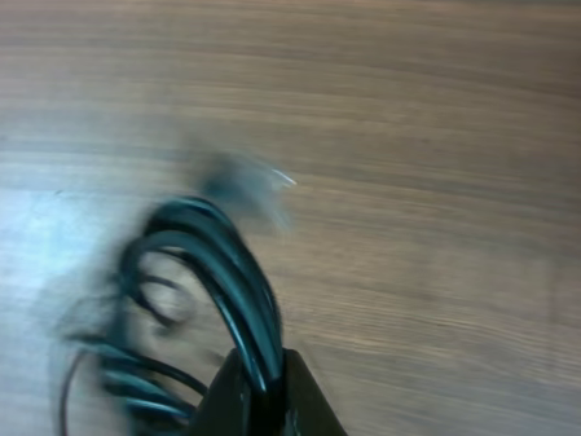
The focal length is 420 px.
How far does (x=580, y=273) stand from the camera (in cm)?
35.9

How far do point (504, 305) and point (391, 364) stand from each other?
0.105m

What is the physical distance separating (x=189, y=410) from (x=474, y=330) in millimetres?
238

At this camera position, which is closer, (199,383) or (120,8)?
(199,383)

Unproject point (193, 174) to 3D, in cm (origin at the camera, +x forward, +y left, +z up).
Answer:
(40.3, 9.5, 4.3)

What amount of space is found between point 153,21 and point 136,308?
327 millimetres

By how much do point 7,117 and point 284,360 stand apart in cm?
48.5

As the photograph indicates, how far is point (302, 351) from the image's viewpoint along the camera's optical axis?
0.345 meters

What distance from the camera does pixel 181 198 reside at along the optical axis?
395 mm

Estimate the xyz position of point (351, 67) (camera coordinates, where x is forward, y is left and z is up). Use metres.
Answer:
(0.439, -0.063, 0.156)

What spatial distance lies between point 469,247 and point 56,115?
43.1cm

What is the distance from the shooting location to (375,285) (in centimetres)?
36.1

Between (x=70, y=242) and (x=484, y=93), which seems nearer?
(x=70, y=242)

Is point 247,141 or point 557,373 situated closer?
point 557,373

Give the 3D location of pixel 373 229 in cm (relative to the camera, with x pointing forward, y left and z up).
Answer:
(37.8, -7.3, -1.0)

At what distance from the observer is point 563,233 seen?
371 mm

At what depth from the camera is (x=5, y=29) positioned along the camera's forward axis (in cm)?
47.9

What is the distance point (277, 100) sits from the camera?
1.406 feet

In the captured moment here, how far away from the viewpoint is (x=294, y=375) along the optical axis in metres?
0.077

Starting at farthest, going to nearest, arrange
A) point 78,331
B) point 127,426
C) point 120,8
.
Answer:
point 120,8 → point 78,331 → point 127,426

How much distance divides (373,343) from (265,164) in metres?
0.187

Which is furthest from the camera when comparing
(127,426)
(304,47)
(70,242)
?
(304,47)

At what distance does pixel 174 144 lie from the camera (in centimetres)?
41.6
